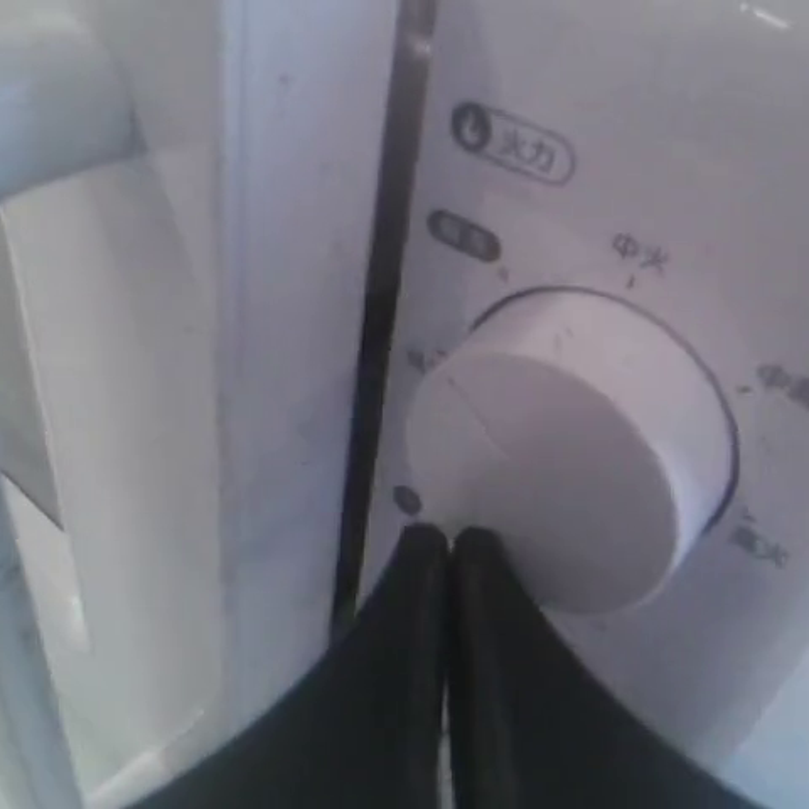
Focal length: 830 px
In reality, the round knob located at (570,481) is 0.04 m wide.
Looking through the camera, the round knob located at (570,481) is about 0.10 m away.
